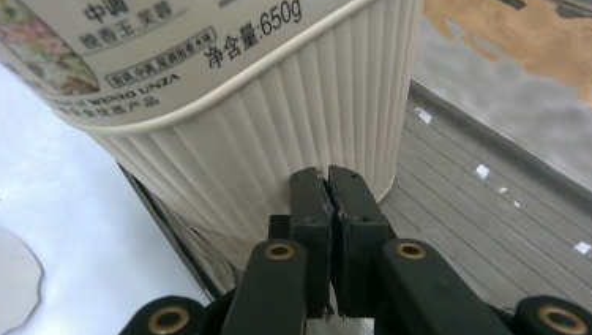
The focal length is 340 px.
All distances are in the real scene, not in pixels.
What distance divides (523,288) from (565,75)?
89mm

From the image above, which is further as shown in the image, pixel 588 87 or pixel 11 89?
pixel 11 89

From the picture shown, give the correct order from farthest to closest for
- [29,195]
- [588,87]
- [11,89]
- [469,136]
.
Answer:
[11,89], [29,195], [469,136], [588,87]

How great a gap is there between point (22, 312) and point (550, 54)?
10.67 inches

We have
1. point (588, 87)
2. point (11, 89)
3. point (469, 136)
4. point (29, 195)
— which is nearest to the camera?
point (588, 87)

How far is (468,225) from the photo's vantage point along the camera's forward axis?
0.16 meters

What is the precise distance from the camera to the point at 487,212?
6.39 inches

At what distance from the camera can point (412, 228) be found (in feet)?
0.54

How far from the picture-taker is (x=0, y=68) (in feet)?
0.92

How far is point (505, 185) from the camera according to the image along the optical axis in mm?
167

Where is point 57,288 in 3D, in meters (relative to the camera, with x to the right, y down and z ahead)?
(-0.125, 0.064, 0.177)

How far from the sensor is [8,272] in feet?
0.61

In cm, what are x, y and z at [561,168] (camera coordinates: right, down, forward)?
(12.8, 0.0, 16.5)

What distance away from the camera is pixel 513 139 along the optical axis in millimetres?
177

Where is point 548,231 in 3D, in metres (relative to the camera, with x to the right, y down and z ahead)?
(0.114, 0.029, 0.154)

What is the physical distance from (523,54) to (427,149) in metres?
0.06

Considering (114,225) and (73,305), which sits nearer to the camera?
(73,305)

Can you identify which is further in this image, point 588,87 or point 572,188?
point 572,188

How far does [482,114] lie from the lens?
0.18 meters

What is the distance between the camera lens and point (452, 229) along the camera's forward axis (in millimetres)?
160

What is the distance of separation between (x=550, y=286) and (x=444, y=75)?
0.11 m

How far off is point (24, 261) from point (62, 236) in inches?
0.90

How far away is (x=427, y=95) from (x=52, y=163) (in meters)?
0.24
